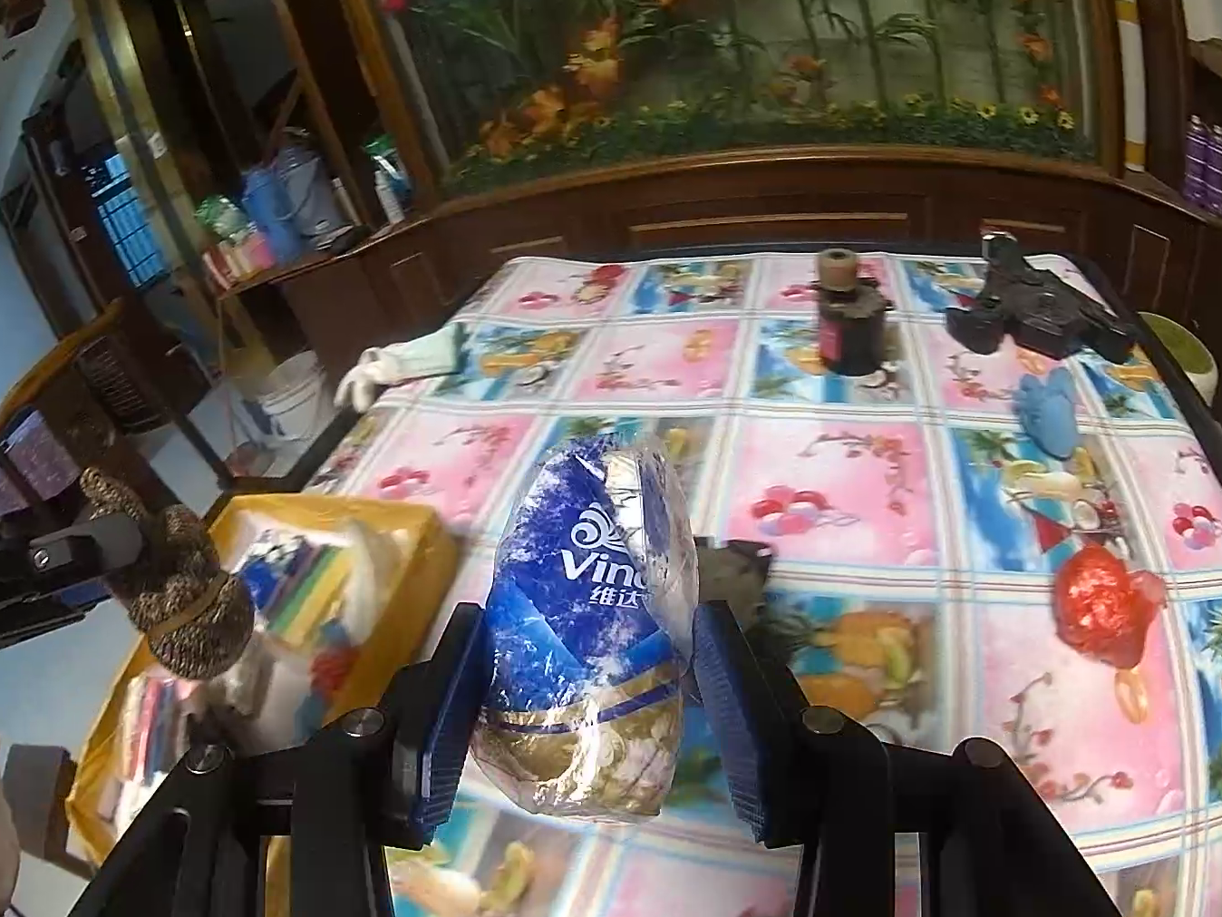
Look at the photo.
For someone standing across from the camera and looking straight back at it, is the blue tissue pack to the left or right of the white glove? left
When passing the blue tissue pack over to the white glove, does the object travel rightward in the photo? no
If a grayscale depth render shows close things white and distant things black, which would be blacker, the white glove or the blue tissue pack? the white glove
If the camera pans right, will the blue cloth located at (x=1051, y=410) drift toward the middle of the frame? yes
